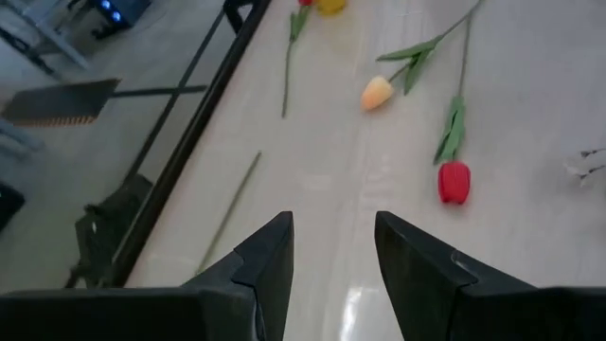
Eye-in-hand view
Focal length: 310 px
Which is nearer in depth, point (73, 167) or point (215, 156)?
point (215, 156)

Is the distance from the camera to point (488, 122) smaller than the distance from the camera to point (158, 208)?
yes

depth of point (294, 70)
roughly 54.2cm

From this vantage point, how far off is point (82, 84)?
roughly 263.7cm

